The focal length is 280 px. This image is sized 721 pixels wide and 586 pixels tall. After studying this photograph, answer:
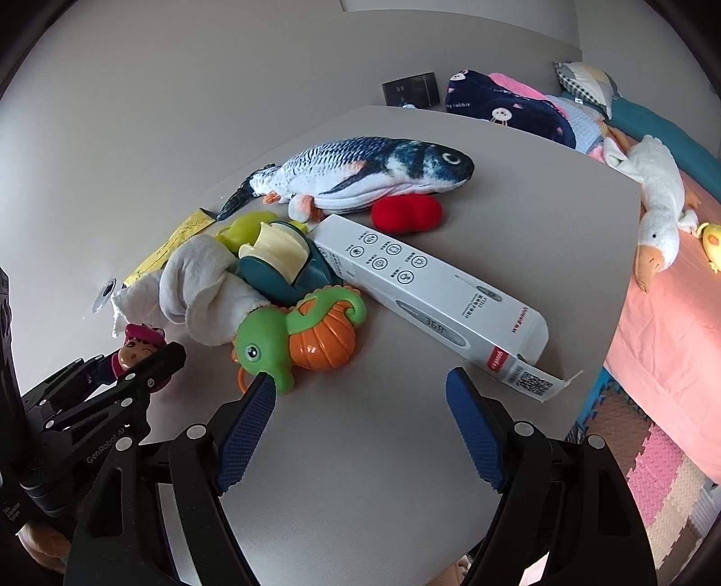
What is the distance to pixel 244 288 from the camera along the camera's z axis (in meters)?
0.165

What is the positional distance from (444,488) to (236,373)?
0.438 feet

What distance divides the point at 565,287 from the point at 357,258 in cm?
13.0

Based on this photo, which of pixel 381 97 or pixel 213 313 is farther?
pixel 381 97

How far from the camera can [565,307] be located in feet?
0.426

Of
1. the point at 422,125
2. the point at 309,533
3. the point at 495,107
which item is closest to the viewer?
the point at 309,533

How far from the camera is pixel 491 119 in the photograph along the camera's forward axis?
41.7cm

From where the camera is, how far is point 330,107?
0.411m

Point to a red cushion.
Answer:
(406, 214)

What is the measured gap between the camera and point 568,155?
0.726ft

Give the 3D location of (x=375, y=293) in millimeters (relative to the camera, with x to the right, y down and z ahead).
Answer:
(8, -6, 156)

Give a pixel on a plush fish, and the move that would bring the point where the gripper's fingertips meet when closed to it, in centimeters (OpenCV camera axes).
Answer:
(361, 174), offset (-0.1, -12.3, 4.2)

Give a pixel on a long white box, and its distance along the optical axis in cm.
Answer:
(428, 289), 12.7 cm

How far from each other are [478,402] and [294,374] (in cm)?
10.0

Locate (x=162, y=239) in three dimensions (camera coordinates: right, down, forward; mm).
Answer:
(-281, -92, 314)

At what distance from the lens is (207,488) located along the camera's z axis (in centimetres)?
4.8

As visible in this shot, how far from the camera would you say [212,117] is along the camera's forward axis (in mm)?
303

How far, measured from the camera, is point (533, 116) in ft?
1.178

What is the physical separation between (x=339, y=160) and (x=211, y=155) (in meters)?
0.295

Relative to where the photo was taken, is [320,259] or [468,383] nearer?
[468,383]
